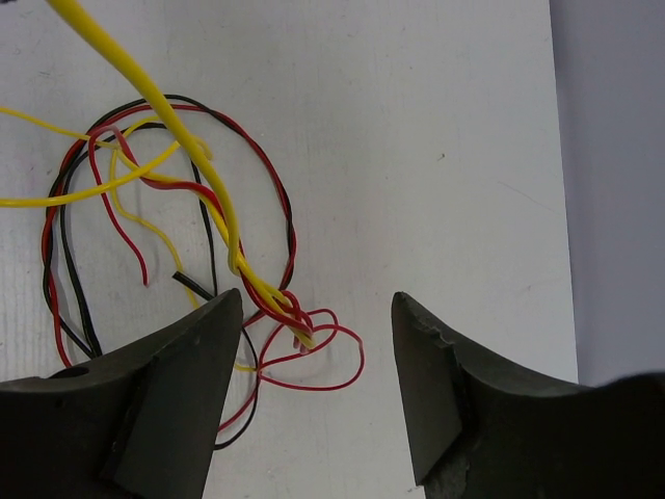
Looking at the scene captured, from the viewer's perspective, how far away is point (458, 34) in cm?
40.9

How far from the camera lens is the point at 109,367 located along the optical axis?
0.077 metres

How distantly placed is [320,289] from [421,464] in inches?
9.81

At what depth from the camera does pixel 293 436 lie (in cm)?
33.8

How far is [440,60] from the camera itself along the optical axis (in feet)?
1.312

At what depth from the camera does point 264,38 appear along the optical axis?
0.334 m

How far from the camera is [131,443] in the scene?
0.218ft

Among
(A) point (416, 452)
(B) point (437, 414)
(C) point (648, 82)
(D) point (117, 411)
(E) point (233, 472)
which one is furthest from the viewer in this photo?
(C) point (648, 82)

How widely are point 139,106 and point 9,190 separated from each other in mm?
103

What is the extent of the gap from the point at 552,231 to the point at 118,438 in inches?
19.08

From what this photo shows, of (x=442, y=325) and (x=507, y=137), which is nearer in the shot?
(x=442, y=325)

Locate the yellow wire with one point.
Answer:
[155, 99]

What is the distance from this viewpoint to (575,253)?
47.0cm

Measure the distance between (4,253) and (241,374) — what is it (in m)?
0.183

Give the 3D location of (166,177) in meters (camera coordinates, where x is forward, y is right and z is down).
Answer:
(0.304, -0.124, -0.059)

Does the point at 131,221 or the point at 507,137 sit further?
the point at 507,137

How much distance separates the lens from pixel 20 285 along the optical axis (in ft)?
0.881

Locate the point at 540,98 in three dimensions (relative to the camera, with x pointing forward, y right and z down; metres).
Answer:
(0.451, 0.233, -0.176)
